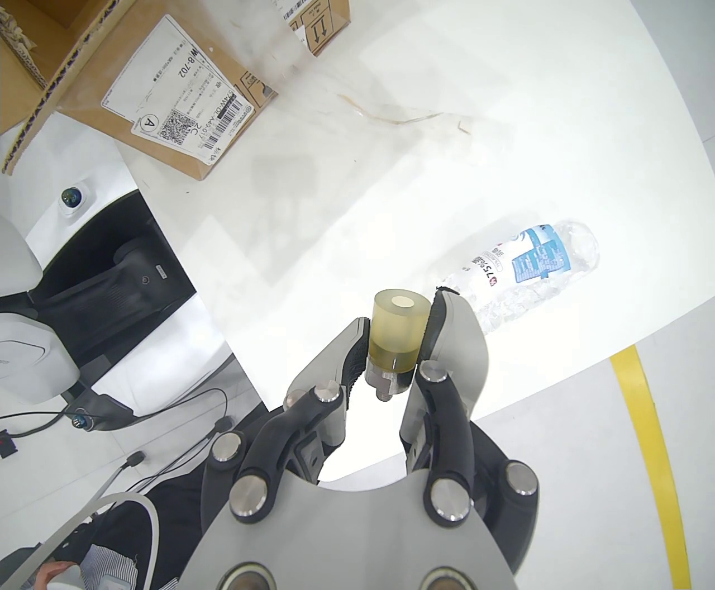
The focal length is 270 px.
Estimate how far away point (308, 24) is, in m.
0.239
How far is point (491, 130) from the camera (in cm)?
27.9
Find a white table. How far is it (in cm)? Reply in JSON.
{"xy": [391, 139], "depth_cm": 29.0}
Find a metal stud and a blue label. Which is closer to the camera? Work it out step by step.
Metal stud: at (392, 336), depth ≈ 10.6 cm
Blue label: at (525, 274), depth ≈ 24.6 cm
Comparison: 10.6 < 24.6
Closer: metal stud
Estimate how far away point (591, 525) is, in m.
0.928
